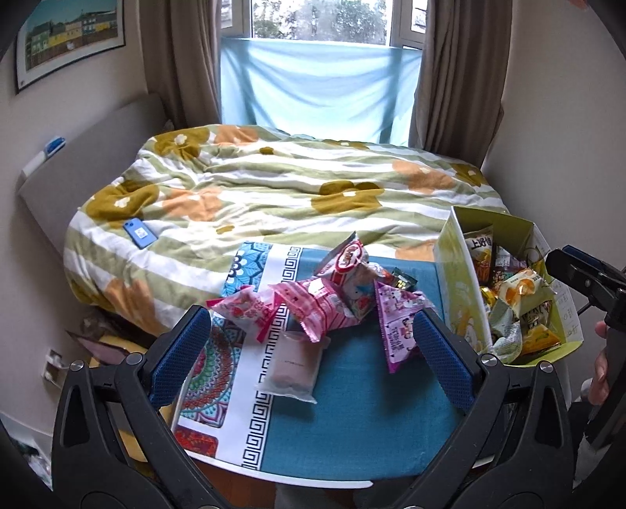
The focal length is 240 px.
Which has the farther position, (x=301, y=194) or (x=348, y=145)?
(x=348, y=145)

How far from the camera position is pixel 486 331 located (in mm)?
223

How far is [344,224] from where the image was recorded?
2.518 feet

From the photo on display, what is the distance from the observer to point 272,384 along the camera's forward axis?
278 mm

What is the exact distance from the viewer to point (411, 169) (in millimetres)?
978

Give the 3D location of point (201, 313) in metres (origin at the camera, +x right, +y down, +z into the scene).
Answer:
(-0.053, 0.035, 0.102)

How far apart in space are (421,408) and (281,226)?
2.146 ft

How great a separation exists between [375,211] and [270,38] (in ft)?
4.014

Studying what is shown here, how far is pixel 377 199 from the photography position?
87.3cm

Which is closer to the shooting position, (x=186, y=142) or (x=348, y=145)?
(x=186, y=142)

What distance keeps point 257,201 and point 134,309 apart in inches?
23.17

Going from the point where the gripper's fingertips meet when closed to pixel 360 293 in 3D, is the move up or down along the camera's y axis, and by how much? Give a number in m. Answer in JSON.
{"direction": "down", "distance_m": 0.048}

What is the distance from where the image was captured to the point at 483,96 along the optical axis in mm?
972

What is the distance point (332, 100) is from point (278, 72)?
0.383 m

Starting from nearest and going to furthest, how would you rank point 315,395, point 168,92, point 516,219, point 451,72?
point 315,395
point 516,219
point 451,72
point 168,92

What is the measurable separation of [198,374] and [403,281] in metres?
0.386

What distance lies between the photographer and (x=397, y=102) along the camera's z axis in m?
1.271

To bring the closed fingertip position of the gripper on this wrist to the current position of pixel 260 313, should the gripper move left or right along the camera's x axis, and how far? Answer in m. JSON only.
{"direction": "left", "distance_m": 0.078}

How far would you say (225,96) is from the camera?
4.309ft

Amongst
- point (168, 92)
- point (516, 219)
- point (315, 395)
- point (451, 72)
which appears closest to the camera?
point (315, 395)

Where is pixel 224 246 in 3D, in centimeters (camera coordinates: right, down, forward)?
(-27.4, 2.1, 71.5)

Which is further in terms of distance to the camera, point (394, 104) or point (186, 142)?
point (394, 104)

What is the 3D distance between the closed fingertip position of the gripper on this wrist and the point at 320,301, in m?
0.209

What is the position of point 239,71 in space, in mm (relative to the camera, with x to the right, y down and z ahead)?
(-456, -1045, 1190)

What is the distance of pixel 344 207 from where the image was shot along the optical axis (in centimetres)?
83.0

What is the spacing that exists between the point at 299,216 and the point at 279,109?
0.934 meters

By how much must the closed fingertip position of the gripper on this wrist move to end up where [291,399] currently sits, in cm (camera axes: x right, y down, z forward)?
(-3.0, 19.1, 15.5)
